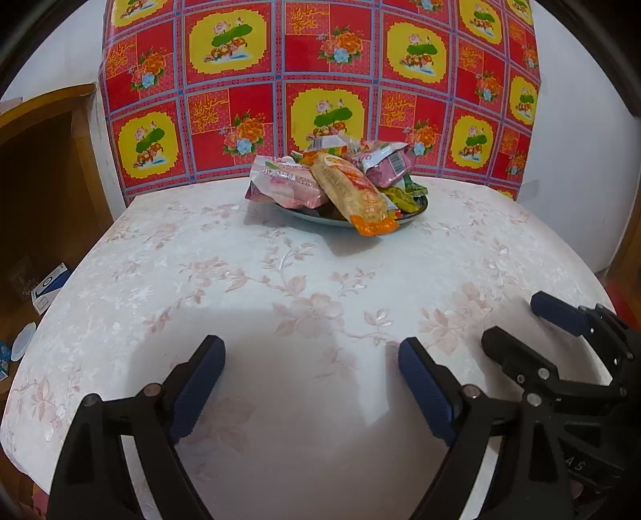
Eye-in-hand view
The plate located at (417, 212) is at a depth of eight inches.
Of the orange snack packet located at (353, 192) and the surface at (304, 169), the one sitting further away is the surface at (304, 169).
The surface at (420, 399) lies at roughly three inches from the camera.
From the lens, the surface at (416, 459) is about three inches away.
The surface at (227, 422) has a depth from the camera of three inches.
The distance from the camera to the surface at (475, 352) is four inches.
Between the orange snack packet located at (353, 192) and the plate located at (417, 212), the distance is three inches.
